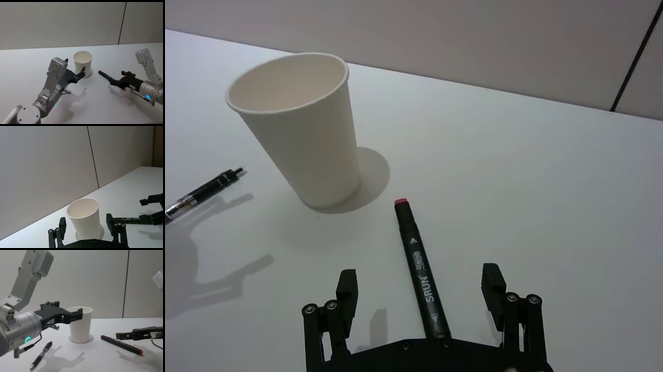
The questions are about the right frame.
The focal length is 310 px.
* **farther item, point column 603, row 52 vs the cup at column 305, row 132:** point column 603, row 52
* **farther item, the pen at column 412, row 240 vs the counter at column 539, row 178:** the counter
* **farther item, point column 274, row 207 vs point column 277, row 144:** point column 274, row 207
